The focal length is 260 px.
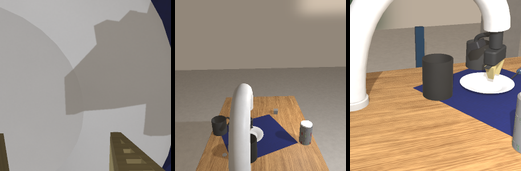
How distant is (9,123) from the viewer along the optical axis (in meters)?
0.114

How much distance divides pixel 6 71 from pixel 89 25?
39 millimetres

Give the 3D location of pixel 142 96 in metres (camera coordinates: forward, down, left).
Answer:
(0.102, 0.004, -0.022)

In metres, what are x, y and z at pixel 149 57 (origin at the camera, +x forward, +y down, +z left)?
(0.093, -0.010, -0.023)

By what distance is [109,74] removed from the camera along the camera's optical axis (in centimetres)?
10.1

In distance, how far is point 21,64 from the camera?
0.339 ft

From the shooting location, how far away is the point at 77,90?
110mm

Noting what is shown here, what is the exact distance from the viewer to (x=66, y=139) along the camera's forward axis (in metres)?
0.119

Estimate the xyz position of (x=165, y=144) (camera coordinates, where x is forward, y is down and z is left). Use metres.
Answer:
(0.107, 0.024, -0.033)

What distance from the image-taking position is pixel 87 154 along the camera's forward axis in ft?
0.392

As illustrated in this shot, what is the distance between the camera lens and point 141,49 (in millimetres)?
93

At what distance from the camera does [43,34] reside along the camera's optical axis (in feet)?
0.325

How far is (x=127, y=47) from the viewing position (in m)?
0.093

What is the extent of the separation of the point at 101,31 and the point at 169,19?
0.031 metres
